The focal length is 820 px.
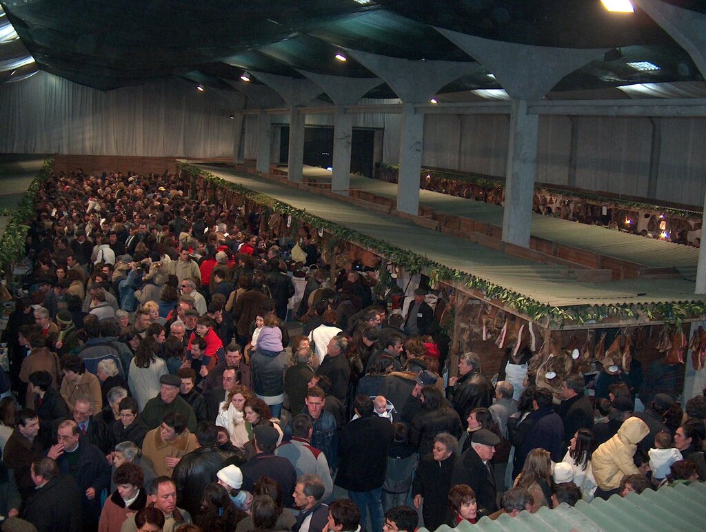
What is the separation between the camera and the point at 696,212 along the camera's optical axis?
20.5 metres

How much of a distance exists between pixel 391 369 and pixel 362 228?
7146 millimetres

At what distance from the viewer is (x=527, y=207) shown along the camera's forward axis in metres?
15.2

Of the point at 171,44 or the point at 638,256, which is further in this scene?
the point at 171,44

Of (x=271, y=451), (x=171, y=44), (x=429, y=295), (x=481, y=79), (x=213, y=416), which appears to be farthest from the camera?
(x=481, y=79)

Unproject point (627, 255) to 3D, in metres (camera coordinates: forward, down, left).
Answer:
(13.45, -0.18, -4.50)

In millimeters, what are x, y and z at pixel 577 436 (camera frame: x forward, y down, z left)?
(6836, 1424, -1873)

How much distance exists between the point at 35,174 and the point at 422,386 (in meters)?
20.9

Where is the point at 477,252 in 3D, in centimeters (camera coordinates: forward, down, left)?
(1273, -21, -193)

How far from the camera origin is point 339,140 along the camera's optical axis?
25.1 metres

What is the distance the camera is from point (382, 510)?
707 cm

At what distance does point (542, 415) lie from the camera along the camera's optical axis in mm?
7316

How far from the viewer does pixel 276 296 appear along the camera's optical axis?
12.7m

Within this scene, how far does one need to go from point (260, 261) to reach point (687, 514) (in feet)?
32.8

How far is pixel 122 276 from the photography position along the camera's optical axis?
12.6 m

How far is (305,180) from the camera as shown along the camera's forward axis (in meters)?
29.2

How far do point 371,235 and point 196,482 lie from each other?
27.8 feet

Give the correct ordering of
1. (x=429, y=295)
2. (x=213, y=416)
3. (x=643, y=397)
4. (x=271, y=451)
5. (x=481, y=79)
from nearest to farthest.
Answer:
(x=271, y=451), (x=213, y=416), (x=643, y=397), (x=429, y=295), (x=481, y=79)

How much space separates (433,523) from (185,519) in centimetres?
207

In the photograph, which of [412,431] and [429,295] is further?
[429,295]

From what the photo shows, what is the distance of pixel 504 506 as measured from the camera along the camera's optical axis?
542cm

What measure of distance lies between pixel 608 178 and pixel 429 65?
11251 mm

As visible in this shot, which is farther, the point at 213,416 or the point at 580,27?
the point at 580,27
